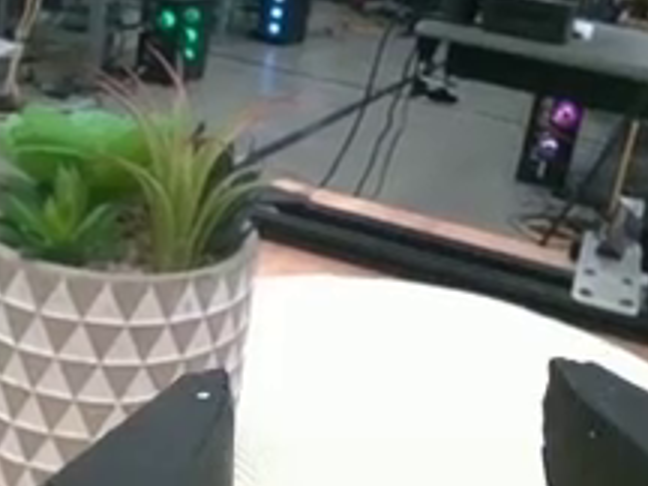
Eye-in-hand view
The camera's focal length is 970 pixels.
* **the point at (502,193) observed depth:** 3536 millimetres
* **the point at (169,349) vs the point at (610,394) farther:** The point at (169,349)
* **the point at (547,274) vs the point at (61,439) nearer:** The point at (61,439)
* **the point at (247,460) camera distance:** 496 millimetres
